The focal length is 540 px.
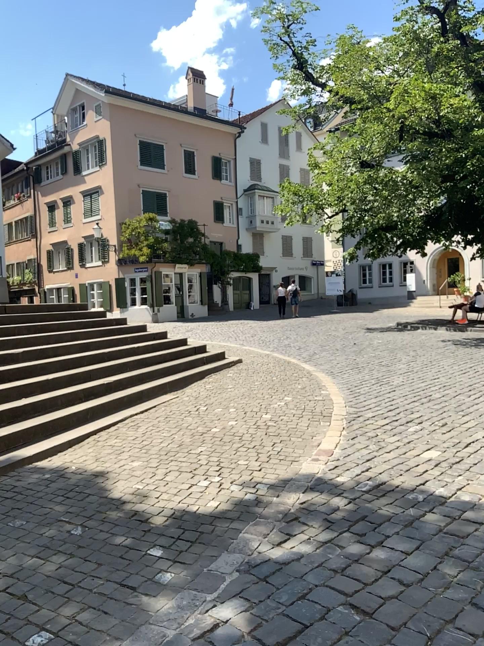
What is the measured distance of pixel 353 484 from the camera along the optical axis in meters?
4.05

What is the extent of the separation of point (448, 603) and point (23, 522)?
2.59 m

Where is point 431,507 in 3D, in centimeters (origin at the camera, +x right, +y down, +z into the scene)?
(124, 122, 355)

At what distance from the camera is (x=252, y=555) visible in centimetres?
306

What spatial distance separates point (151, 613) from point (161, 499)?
1.33m

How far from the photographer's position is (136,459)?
184 inches

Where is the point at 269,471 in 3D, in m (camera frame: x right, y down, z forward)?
(0.22, 1.22, 4.38)

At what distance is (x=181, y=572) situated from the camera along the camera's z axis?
2891 millimetres

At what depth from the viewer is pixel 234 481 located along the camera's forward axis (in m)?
4.19

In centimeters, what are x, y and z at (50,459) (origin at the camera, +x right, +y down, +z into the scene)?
(-167, 120, 468)

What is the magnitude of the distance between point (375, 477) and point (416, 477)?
304mm

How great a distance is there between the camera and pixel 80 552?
3117mm

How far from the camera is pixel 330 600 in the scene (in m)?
2.58

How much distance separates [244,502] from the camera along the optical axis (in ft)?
12.5

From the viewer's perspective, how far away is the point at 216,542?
10.6 feet
